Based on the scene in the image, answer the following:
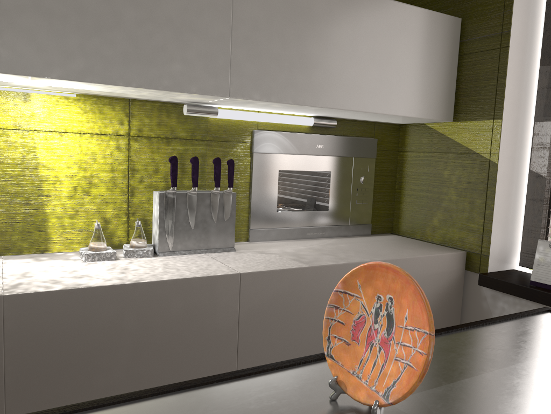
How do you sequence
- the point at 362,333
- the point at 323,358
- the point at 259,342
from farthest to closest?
the point at 259,342, the point at 323,358, the point at 362,333

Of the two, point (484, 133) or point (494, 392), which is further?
point (484, 133)

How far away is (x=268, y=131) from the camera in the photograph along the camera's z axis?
199 centimetres

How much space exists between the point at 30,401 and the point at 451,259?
5.17ft

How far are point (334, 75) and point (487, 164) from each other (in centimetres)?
75

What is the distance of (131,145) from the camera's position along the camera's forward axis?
1.73 metres

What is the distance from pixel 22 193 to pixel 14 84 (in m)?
0.35

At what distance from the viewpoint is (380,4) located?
5.90ft

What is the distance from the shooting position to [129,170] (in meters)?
1.74

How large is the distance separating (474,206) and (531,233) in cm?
25

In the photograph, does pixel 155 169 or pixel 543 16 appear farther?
pixel 543 16

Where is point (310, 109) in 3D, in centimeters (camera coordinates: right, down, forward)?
(13, -37, 182)

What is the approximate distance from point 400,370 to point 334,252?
1308mm

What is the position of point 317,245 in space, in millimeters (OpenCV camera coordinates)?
(178, 160, 2015)

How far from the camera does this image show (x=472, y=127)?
2.00 meters

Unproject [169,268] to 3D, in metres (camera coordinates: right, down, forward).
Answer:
(-0.33, 0.19, 1.50)

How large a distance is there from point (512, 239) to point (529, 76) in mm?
671

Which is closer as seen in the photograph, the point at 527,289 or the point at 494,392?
the point at 494,392

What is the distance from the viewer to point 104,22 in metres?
1.33

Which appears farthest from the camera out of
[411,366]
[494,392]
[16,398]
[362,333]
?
[16,398]

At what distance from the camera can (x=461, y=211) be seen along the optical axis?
2.05 m

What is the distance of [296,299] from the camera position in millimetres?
1608

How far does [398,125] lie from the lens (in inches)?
92.9
